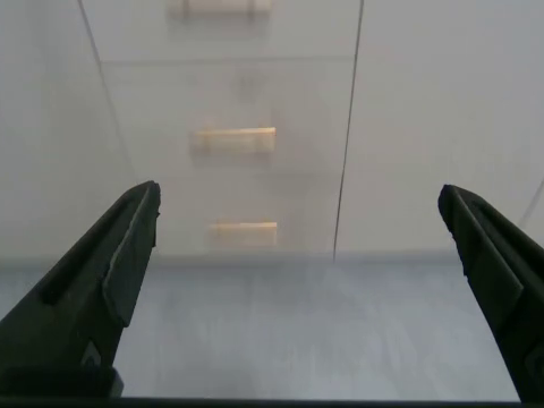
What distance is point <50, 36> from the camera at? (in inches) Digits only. 21.9
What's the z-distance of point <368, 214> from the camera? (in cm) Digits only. 82.2
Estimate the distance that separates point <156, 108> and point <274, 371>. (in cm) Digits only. 58.6
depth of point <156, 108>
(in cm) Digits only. 63.7
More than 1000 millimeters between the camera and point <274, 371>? No.
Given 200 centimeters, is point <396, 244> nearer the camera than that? Yes.
